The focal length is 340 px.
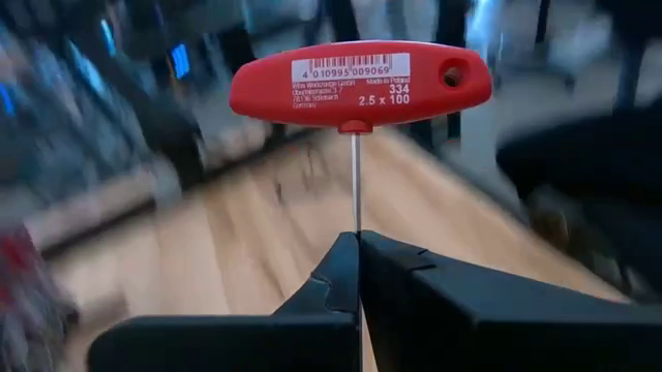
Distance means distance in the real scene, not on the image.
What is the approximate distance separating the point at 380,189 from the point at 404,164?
0.210 feet

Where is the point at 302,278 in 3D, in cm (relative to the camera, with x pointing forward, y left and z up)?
(42.1, 3.9, -11.2)

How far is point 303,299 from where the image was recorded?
0.205 feet

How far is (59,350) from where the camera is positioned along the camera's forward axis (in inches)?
15.30

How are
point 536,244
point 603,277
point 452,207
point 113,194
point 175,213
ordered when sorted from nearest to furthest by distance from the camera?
point 603,277
point 536,244
point 452,207
point 175,213
point 113,194

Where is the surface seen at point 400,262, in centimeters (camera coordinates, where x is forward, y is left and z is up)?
(7.8, -1.6, -1.7)

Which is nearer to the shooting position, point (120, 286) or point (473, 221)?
point (473, 221)

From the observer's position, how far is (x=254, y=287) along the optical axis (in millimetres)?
430

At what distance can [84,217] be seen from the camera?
2.088 ft

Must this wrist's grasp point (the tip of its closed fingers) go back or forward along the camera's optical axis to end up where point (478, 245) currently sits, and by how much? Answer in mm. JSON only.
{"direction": "forward", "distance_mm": 284}

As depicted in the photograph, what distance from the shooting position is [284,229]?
1.612 feet

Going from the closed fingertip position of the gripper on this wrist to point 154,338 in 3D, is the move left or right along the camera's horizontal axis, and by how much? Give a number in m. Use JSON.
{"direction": "left", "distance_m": 0.029}

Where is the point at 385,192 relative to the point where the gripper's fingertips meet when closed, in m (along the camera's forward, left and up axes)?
(0.386, -0.066, 0.014)

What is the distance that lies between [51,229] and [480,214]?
0.756 metres

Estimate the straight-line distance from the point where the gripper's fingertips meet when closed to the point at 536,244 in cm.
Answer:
34.6

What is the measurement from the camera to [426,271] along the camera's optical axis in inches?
2.79

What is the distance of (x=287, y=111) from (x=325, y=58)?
19mm

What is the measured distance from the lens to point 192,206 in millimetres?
591

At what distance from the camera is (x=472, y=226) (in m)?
0.413

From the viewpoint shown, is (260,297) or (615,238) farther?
(260,297)

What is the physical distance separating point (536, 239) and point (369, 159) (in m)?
0.271

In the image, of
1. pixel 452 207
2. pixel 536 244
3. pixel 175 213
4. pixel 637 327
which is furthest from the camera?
pixel 175 213

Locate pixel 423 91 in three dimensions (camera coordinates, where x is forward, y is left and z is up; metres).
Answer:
(0.096, -0.026, 0.028)

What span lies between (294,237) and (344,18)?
38.6 cm

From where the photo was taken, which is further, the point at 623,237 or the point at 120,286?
the point at 120,286

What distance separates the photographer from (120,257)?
53.6 cm

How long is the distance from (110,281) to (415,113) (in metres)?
0.567
